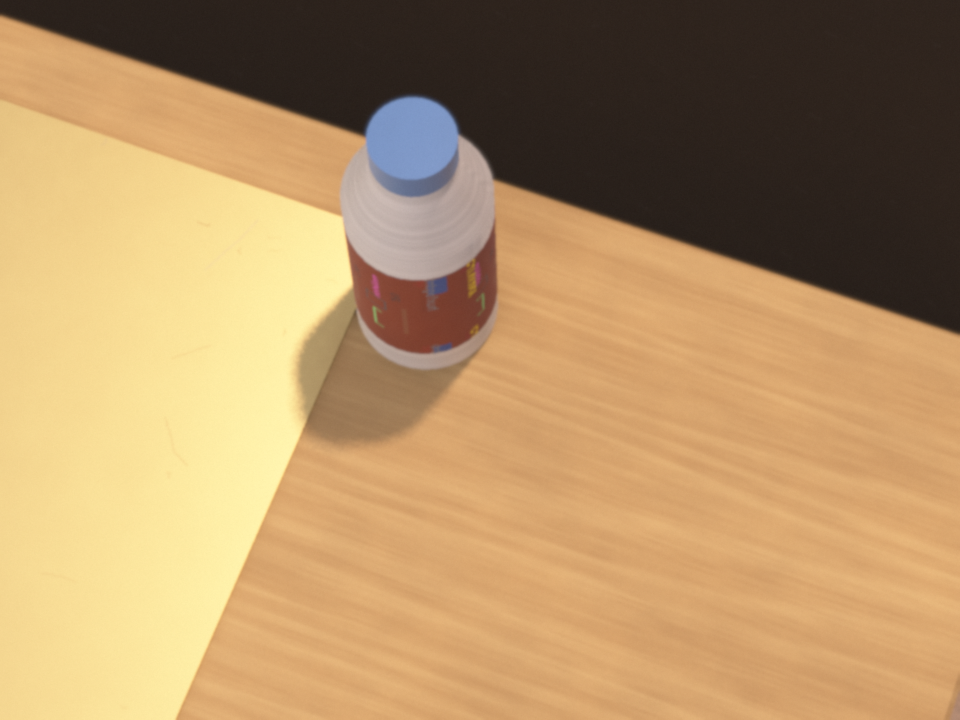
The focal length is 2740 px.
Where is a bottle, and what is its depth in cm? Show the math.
Location: (421, 237)
Endpoints: (345, 236), (495, 230)
Span in the image = sqrt((495 - 345)^2 + (236 - 230)^2) = 150 px
Physical span ≈ 5.1 cm
Depth = focal length * physical span / span in the image = 2740 * 5.1 / 150 = 93.2 cm
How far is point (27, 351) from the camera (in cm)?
101.1
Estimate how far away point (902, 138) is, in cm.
164.3
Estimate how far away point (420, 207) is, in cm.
90.3
